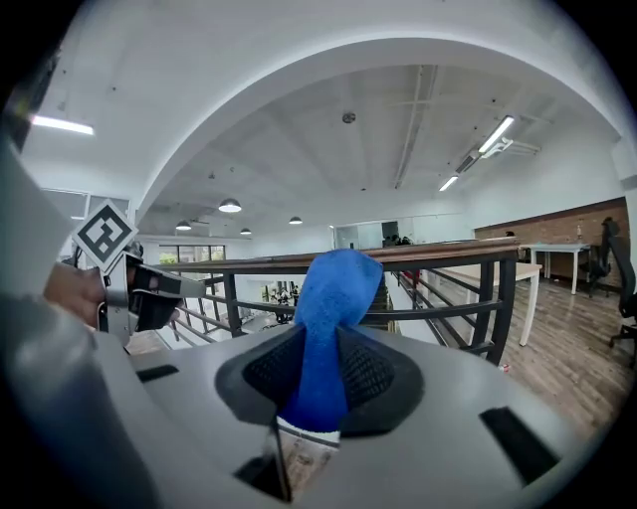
**Question:** the camera and the handrail at pixel (x=449, y=253) more than 0.61 ft apart?
**Answer:** yes

**Question:** Looking at this photo, what's the depth of the spot at pixel (x=369, y=160)?
**Answer:** The spot at pixel (x=369, y=160) sits about 13.4 ft away.

**Question:** Give me the direct distance from the spot at pixel (x=369, y=160) to the spot at pixel (x=392, y=325).
**Answer:** 15.8 ft or so.

